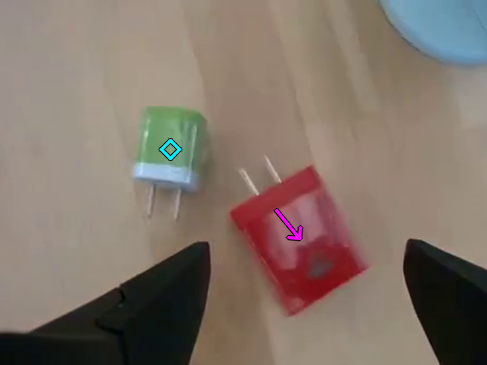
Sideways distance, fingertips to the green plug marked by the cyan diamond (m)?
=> 0.058 left
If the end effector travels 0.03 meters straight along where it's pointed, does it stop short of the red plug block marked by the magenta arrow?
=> yes
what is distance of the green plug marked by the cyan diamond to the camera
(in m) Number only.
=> 0.158
